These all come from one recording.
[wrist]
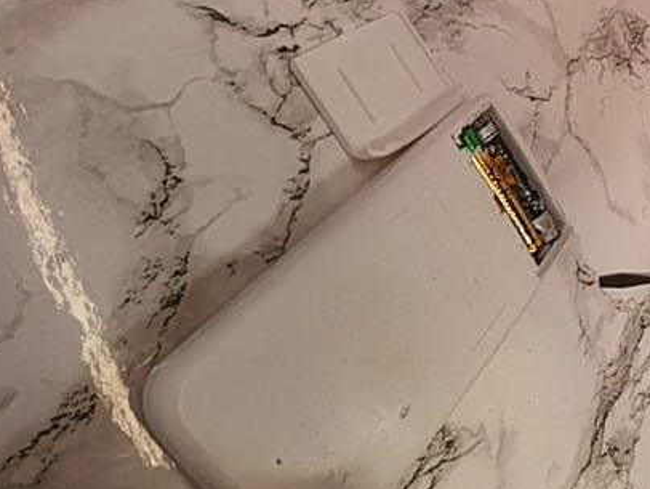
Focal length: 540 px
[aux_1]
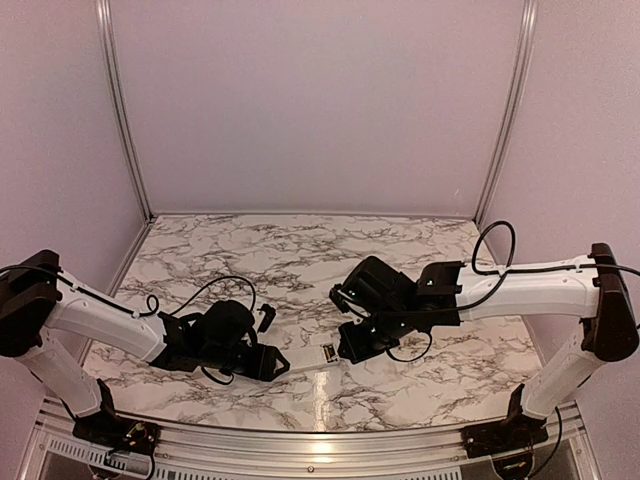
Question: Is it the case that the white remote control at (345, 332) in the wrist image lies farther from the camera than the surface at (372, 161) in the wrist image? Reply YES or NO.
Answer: NO

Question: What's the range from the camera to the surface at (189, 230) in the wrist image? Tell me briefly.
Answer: Roughly 11.6 centimeters.

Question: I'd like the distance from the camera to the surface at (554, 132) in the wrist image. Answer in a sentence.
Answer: It's roughly 19.2 centimeters from the lens.

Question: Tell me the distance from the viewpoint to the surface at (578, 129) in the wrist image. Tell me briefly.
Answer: Estimated at 20.2 centimeters.

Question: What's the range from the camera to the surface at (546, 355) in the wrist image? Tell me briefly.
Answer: Somewhere near 16.6 centimeters.

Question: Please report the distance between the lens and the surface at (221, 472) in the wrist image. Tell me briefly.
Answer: Approximately 9.1 centimeters.

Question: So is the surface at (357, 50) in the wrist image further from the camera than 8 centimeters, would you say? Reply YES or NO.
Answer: YES

